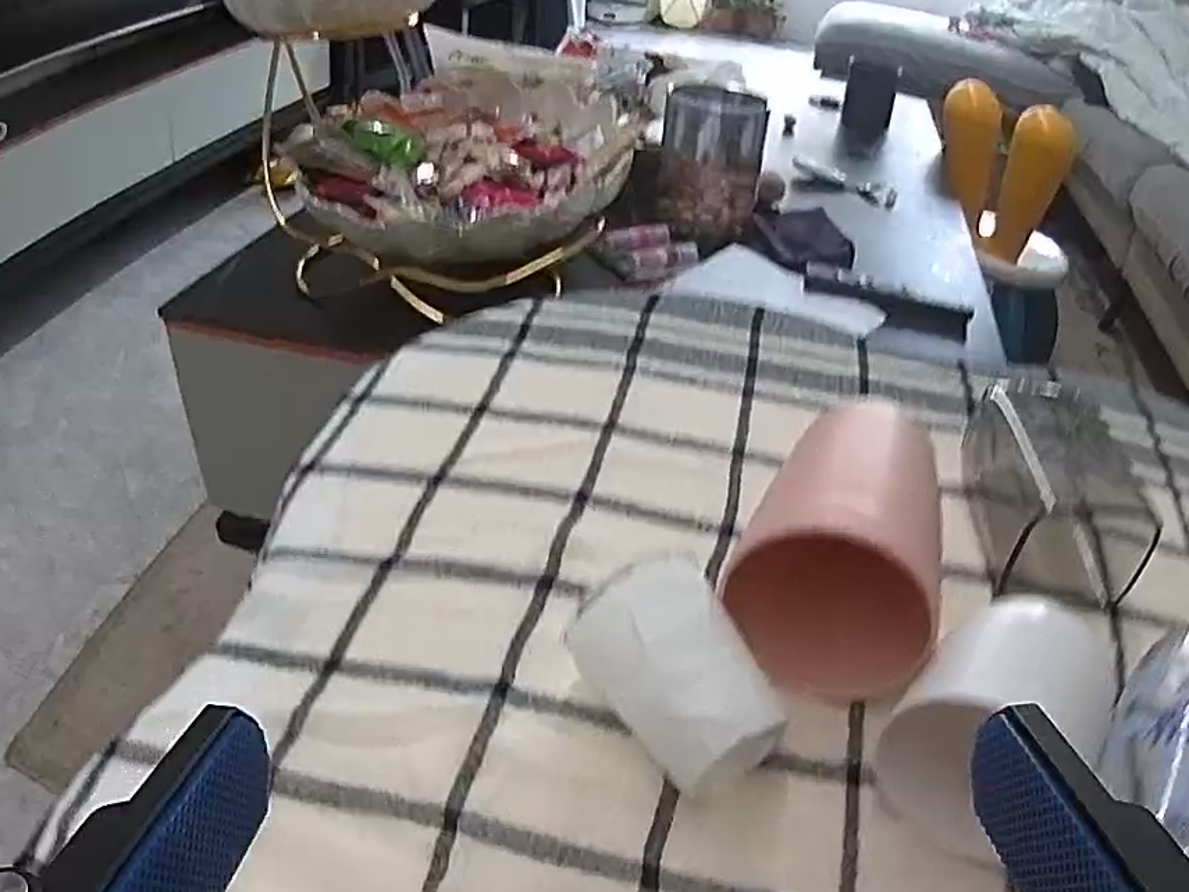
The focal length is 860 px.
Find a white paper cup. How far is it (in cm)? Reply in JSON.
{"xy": [657, 646], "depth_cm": 24.8}
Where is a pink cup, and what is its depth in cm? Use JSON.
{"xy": [835, 571], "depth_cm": 26.6}
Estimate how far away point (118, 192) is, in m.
1.467
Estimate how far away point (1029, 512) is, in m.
0.309
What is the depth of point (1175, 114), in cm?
160.0
